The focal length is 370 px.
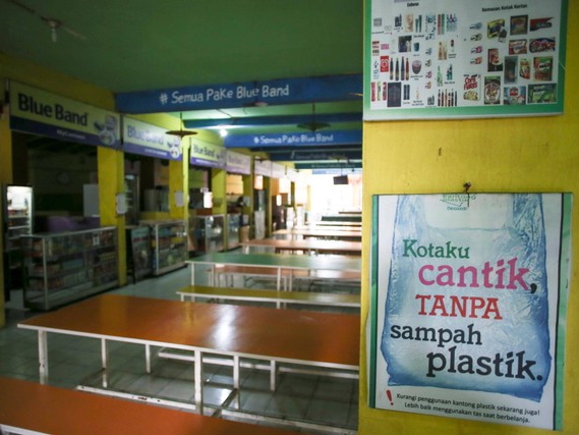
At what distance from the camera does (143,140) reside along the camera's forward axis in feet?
24.7

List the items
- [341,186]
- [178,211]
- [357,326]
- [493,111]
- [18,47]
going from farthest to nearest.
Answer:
[341,186], [178,211], [18,47], [357,326], [493,111]

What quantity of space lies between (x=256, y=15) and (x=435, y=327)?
3.73 m

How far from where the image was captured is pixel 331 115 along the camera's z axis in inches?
336

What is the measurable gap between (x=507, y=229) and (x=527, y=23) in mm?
631

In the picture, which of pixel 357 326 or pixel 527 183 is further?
pixel 357 326

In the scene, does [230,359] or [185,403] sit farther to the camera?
[230,359]

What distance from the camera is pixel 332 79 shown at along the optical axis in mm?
5919

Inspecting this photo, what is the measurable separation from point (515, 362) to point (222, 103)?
5.91 meters

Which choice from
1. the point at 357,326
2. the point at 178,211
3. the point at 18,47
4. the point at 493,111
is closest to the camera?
the point at 493,111

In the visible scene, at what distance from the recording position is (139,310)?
9.81ft

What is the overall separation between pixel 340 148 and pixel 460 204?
43.3 ft

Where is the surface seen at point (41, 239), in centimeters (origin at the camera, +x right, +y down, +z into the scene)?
(-362, 33, 531)

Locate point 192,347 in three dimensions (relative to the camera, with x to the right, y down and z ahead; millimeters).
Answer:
(-590, 794, 2242)

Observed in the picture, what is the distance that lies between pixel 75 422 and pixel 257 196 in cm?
1329

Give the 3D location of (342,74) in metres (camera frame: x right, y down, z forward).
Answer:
(0.84, -2.26, 5.87)

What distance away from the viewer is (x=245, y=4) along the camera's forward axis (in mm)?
3643

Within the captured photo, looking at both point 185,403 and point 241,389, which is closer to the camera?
point 185,403

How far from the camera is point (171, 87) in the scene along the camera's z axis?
21.1 ft

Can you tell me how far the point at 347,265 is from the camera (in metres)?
5.27

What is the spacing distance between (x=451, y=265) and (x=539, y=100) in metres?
0.57

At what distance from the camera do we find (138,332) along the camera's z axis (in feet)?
8.11

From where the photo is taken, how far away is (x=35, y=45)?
4587 millimetres
